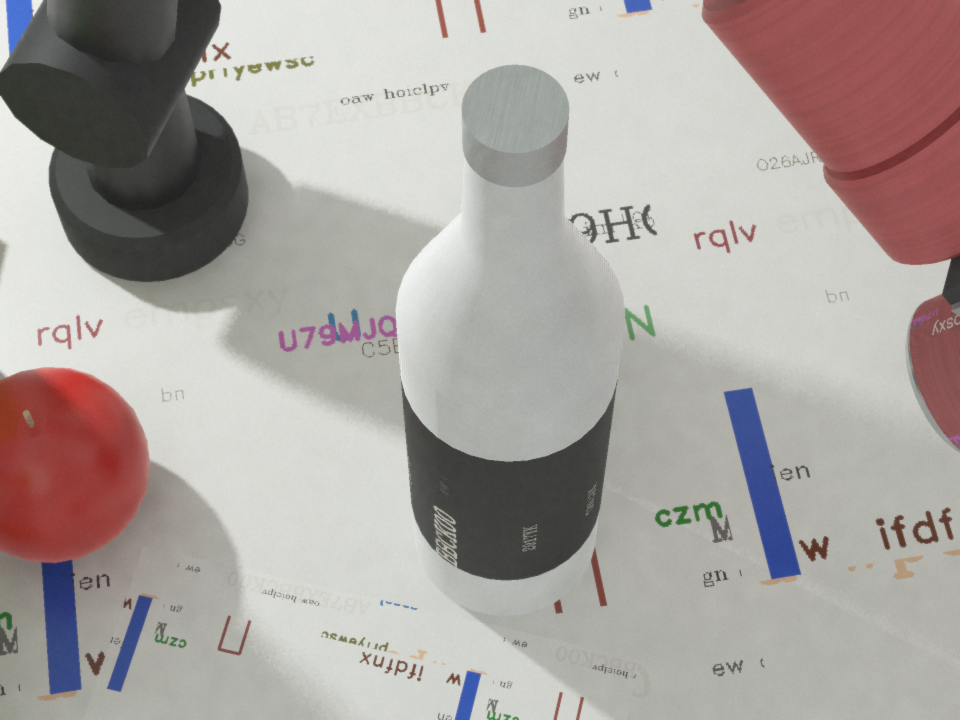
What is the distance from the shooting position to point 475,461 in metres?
0.65

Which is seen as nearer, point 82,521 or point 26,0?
point 82,521

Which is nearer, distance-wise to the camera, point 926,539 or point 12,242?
point 926,539

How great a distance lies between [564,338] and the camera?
0.60m

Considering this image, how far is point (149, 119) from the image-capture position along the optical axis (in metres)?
0.74

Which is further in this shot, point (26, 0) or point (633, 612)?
point (26, 0)

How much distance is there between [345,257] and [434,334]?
0.26 meters

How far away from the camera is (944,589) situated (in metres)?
0.78

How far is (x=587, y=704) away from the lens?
2.489 feet

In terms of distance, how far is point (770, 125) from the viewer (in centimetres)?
89.0

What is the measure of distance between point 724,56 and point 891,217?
0.29 m

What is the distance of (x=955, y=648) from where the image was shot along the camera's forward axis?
0.77 m

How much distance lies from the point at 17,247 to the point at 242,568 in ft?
0.63

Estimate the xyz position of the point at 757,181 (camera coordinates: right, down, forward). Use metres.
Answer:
(0.128, -0.082, 0.875)

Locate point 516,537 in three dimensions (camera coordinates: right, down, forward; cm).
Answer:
(1.3, 6.6, 70.3)

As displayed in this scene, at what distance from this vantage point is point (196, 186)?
2.732 ft

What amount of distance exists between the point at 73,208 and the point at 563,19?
25.5 cm
